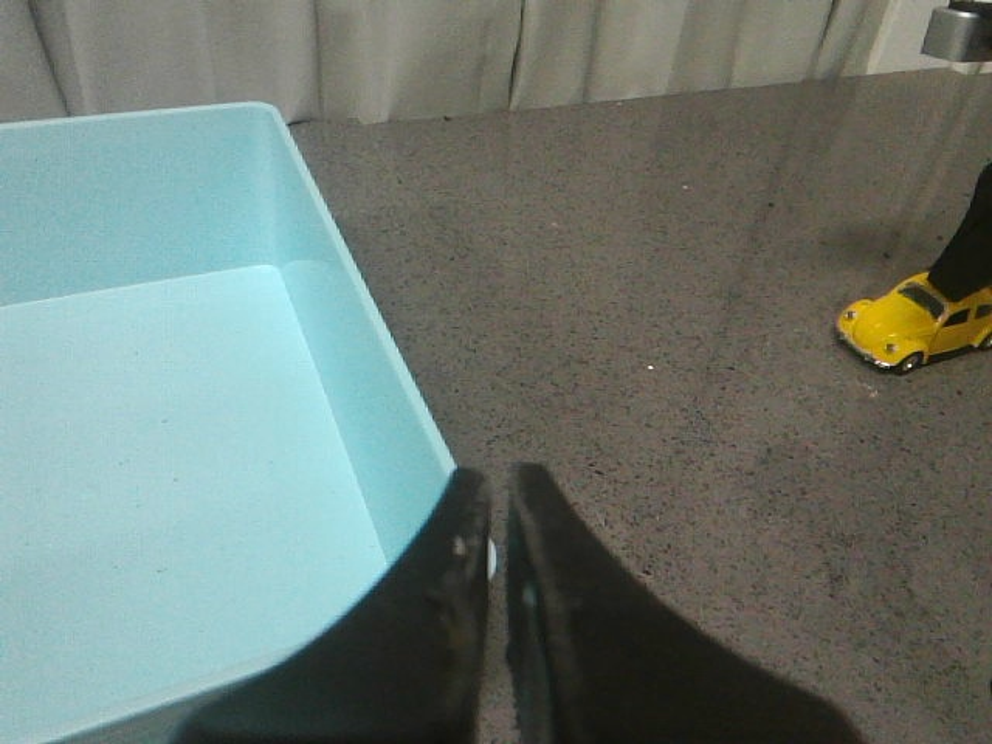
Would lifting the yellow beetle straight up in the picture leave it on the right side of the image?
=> yes
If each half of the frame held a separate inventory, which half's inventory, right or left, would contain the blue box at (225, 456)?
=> left
